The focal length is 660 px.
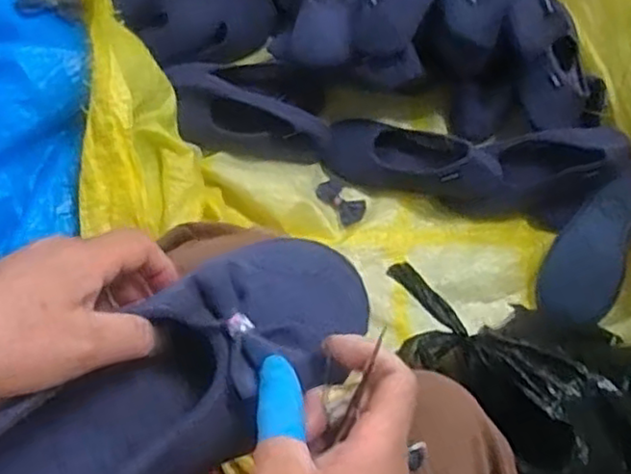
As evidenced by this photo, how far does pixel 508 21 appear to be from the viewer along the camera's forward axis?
0.870 meters

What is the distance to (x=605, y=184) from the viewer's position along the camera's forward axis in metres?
0.872

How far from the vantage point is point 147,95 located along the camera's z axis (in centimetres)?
83.9

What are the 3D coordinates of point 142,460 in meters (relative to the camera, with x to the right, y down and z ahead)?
(-0.077, 0.100, 0.300)

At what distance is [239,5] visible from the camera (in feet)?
3.296

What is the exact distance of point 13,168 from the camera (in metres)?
0.763

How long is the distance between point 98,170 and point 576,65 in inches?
27.60

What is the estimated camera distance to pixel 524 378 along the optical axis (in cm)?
58.5

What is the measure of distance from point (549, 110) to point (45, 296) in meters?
0.764

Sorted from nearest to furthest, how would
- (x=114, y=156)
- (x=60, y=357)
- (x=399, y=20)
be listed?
(x=60, y=357), (x=114, y=156), (x=399, y=20)

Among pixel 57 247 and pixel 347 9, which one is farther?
pixel 347 9

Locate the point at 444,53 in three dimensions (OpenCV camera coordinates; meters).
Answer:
(0.178, -0.252, 0.911)

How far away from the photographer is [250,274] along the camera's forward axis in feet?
1.102

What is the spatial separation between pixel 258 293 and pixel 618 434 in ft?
1.230

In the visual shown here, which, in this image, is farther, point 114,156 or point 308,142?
point 308,142

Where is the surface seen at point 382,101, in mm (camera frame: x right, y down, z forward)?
(100, -202, 990)

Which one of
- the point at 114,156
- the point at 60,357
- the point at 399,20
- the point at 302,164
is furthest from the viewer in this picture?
the point at 302,164

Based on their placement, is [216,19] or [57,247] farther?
[216,19]

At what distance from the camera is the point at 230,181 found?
94.2 centimetres

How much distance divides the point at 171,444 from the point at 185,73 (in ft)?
2.496

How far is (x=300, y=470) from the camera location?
27.6cm

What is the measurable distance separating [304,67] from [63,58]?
334mm

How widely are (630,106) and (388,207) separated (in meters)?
0.421
